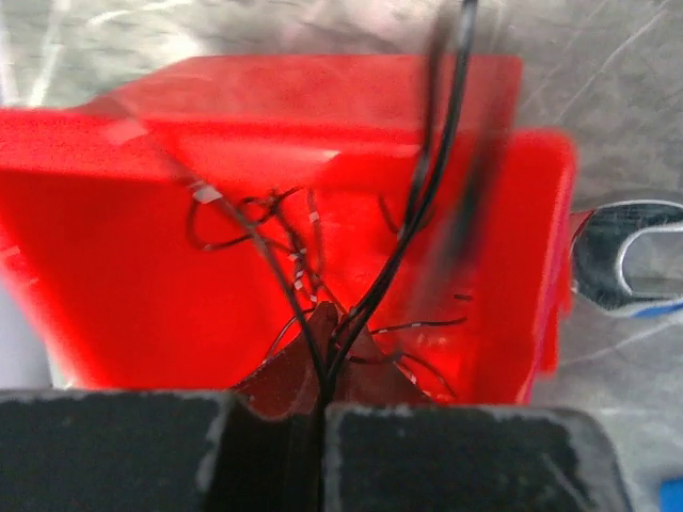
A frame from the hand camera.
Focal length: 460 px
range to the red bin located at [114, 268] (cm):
13.5
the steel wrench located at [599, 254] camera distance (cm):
14.1
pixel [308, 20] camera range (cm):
14.1
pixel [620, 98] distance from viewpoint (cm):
12.2
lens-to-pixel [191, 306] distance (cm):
16.4
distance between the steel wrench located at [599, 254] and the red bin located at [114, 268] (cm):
14.7
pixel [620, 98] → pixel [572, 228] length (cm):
4.0
